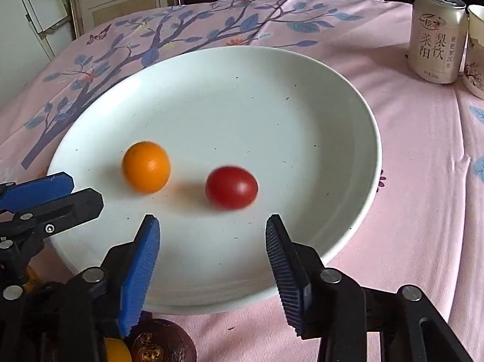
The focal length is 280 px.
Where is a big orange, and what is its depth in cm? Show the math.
Position in the image: (146, 166)
Opposite edges: (128, 148), (165, 184)
Span in the image = sqrt((165 - 128)^2 + (184 - 148)^2) = 52 px
Actual span: about 3.6 cm
Depth = focal length * actual span / span in the image = 280 * 3.6 / 52 = 19.4 cm
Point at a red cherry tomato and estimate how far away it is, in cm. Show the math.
Position in the image: (230, 186)
Opposite edges: (205, 187), (258, 187)
Span in the image = 258 - 205 = 53 px
Actual span: about 3.2 cm
Depth = focal length * actual span / span in the image = 280 * 3.2 / 53 = 16.9 cm
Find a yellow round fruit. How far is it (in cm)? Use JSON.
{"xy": [118, 354], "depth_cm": 10.3}
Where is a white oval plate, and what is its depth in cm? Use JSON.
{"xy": [276, 114], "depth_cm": 23.9}
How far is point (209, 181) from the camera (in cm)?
17.6
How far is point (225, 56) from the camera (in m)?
0.286
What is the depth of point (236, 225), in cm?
17.6
